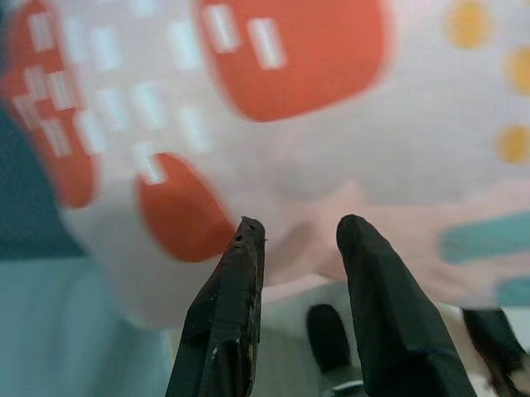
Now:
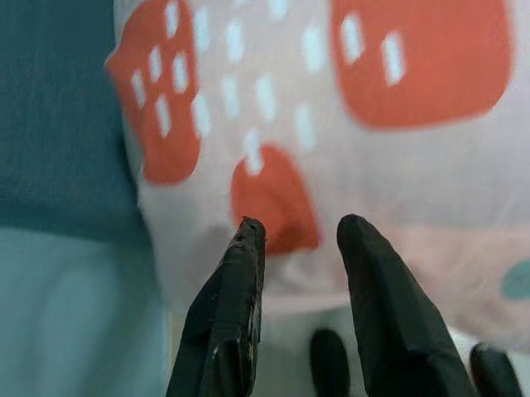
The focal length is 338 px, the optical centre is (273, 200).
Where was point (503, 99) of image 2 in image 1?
[384, 70]
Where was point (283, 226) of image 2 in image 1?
[199, 231]
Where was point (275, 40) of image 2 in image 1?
[146, 41]
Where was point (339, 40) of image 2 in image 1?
[209, 31]
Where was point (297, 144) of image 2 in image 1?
[191, 147]
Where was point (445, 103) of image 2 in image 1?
[327, 83]
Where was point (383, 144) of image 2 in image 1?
[274, 134]
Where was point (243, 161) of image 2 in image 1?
[141, 172]
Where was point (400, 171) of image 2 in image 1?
[298, 160]
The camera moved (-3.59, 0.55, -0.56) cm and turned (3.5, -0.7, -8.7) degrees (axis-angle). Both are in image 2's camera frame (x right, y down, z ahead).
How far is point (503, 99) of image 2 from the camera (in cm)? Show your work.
Match in image 1: (384, 70)
Lens distortion: small
Corrected for the turn = (384, 70) rotated by (-3.5, 0.7, 8.7) degrees = (403, 111)
Parallax in x = 403 - 503 = -100 px
Pixels from centre = 403 - 273 = 130 px
Depth = (focal length · move right - pixels from centre · move ahead) / parallax = (338 · (-3.59) - 130 · (-0.56)) / (-100) = (-1213.42 - (-72.8)) / (-100) = -1140.62 / (-100) = 11.4 cm
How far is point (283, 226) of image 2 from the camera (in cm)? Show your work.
Match in image 1: (199, 231)
Lens distortion: small
Corrected for the turn = (199, 231) rotated by (-3.5, 0.7, 8.7) degrees = (197, 240)
Parallax in x = 197 - 283 = -86 px
Pixels from centre = 197 - 273 = -76 px
Depth = (focal length · move right - pixels from centre · move ahead) / parallax = (338 · (-3.59) - (-76) · (-0.56)) / (-86) = (-1213.42 - 42.56) / (-86) = -1255.98 / (-86) = 14.6 cm
